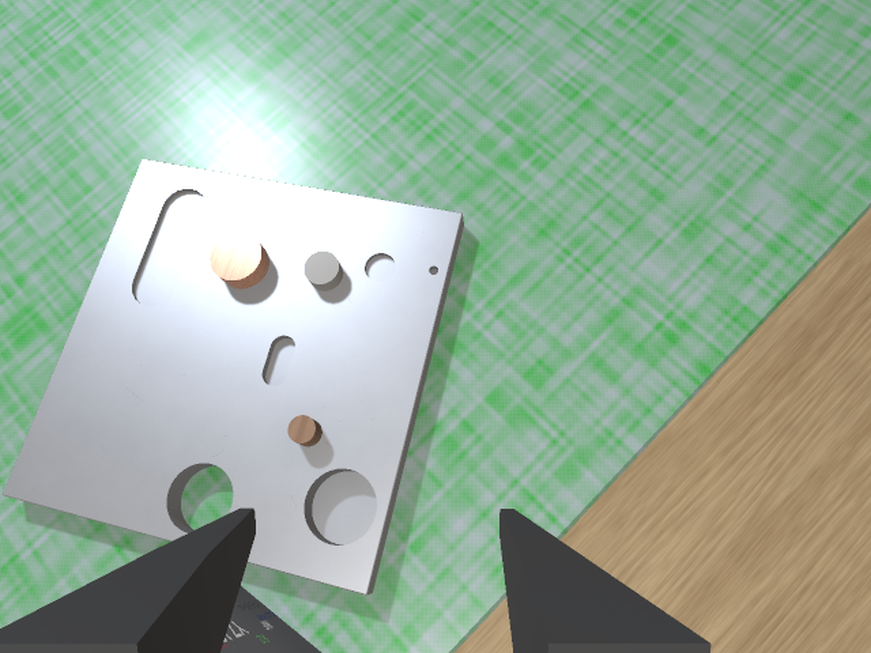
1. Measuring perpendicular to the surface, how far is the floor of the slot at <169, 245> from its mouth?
3 millimeters.
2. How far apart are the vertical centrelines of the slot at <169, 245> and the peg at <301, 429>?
139 millimeters.
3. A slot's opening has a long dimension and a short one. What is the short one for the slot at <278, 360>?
14 millimeters.
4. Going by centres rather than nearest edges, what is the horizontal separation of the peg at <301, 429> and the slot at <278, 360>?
43 millimeters.
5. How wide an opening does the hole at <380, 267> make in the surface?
17 millimeters.
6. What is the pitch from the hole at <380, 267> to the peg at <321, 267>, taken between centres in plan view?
30 millimeters.
